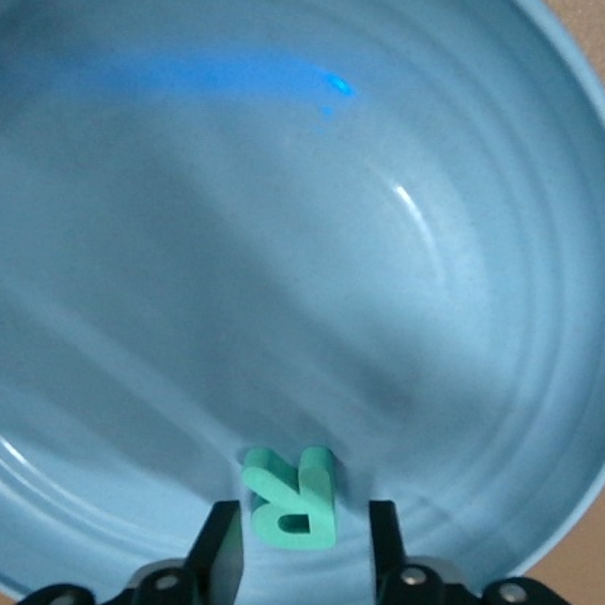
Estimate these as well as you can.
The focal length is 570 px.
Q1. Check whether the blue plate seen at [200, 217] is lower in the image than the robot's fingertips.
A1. No.

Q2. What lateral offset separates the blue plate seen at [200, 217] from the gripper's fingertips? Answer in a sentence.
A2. Centering the tool tip on the blue plate calls for a sideways translation of 0.021 m to the left.

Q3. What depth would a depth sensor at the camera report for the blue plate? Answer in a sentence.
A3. From where the picture was taken, the blue plate is about 0.128 m away.

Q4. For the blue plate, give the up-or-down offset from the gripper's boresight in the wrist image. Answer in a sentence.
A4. The vertical component of the blue plate's offset from the gripper axis, in the wrist image, is 0.087 m up.

